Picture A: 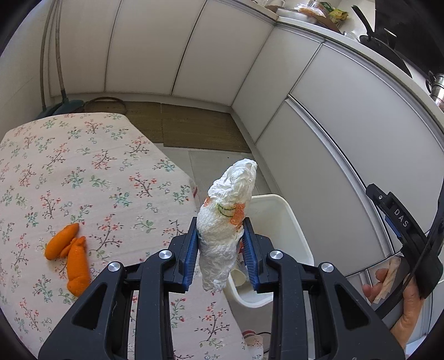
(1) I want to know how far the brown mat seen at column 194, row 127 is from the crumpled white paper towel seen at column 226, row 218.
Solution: Approx. 88.9 cm.
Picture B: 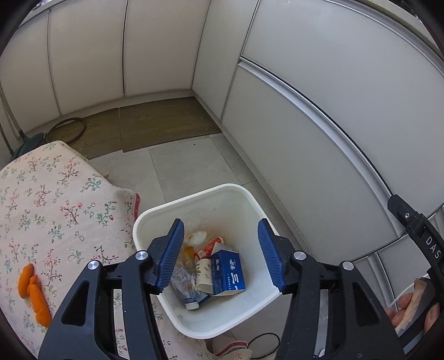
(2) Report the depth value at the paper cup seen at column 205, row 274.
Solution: Approx. 36.9 cm.
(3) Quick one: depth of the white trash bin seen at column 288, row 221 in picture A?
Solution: Approx. 41.0 cm.
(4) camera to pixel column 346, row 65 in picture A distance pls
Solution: Approx. 37.5 cm.
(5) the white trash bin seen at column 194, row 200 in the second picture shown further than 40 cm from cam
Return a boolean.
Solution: False
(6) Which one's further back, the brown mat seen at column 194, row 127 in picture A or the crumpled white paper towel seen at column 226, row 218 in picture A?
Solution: The brown mat.
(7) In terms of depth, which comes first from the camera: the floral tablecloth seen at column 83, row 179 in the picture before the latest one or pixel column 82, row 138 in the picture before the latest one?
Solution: The floral tablecloth seen at column 83, row 179 in the picture before the latest one.
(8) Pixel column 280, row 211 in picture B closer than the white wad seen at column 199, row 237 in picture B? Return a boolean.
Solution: False
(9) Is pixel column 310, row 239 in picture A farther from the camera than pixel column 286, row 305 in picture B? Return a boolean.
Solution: True
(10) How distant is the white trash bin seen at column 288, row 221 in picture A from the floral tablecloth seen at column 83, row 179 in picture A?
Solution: Approx. 47.7 cm.
